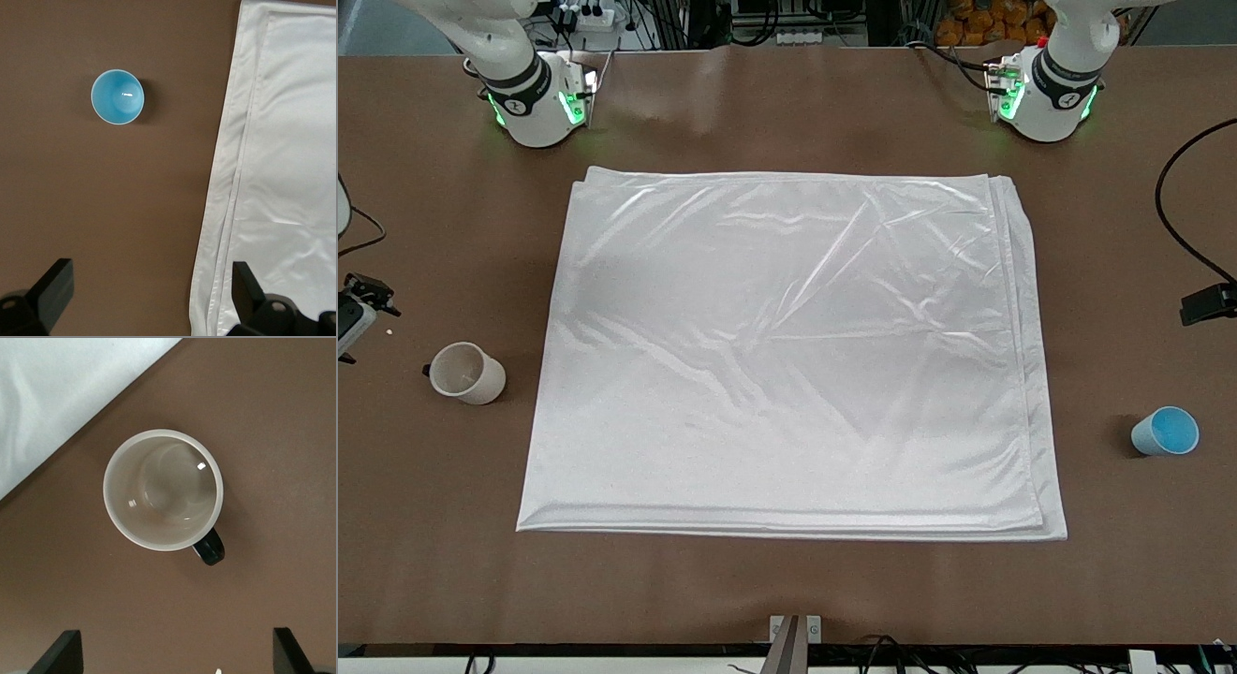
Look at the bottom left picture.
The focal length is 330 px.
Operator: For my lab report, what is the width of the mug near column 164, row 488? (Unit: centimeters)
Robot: I'd put it at 9.6 cm.
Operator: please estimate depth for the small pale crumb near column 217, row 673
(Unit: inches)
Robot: Its depth is about 14.4 in.
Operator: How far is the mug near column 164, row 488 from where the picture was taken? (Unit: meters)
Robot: It's roughly 0.339 m from the lens.
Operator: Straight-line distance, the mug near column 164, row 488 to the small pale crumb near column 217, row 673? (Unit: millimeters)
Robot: Close to 215 mm.
